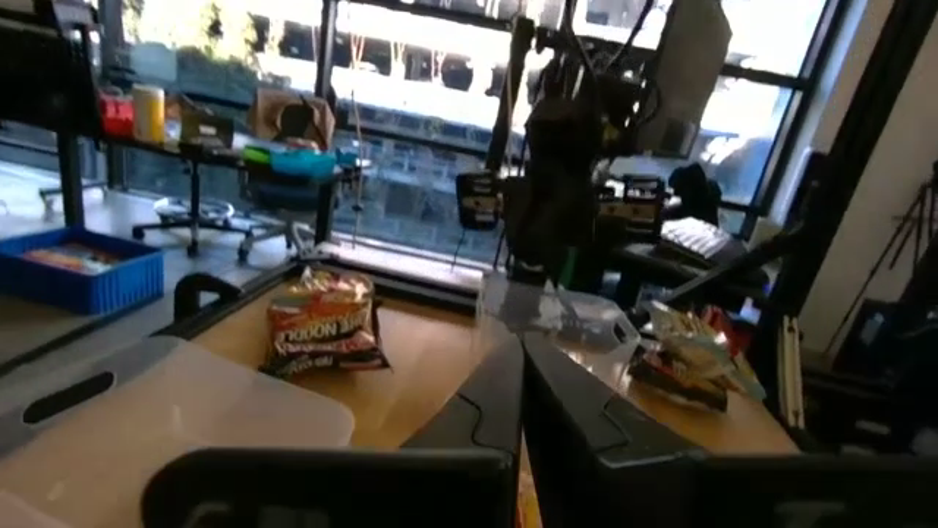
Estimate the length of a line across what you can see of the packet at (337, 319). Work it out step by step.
Actual size: about 12.0 cm
Endpoints: (268, 325), (376, 316)
Apparent size = sqrt((376 - 268)^2 + (325 - 316)^2) = 108 px
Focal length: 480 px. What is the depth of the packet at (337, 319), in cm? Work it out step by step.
Distance from the camera = focal length * actual size / apparent size = 480 * 12.0 / 108 = 53.3 cm
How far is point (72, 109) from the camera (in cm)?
186.8
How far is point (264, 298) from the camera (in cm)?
64.8
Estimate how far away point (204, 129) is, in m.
2.104
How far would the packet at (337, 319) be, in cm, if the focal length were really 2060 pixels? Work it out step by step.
Distance from the camera = focal length * actual size / apparent size = 2060 * 12.0 / 108 = 228.9 cm
